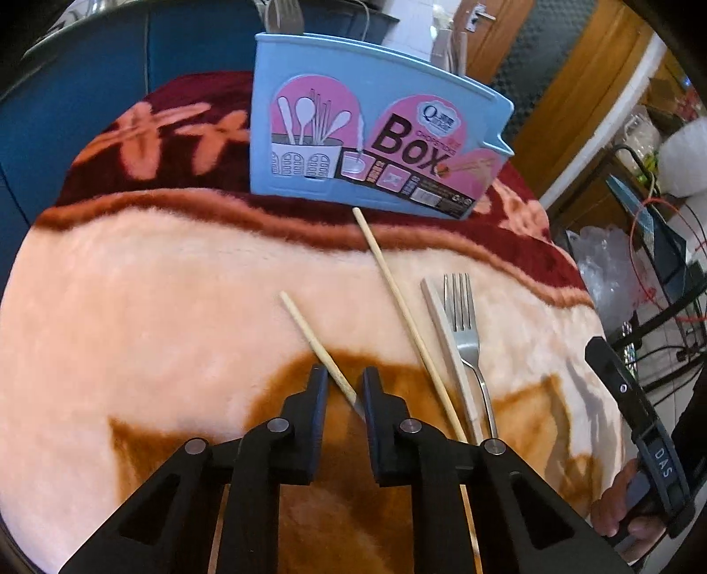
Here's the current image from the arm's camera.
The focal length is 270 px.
Nearer to camera: the surface at (172, 337), or the long chopstick at pixel (398, 300)? Tell me briefly.
The surface at (172, 337), it seems.
Does the camera see the short chopstick at pixel (314, 341) at a greater distance than the fork at pixel (464, 318)? True or false?
False.
Of the surface at (243, 132) and the blue box at pixel (371, 141), which has the smaller depth? Answer in a sentence.
I'd say the blue box at pixel (371, 141).
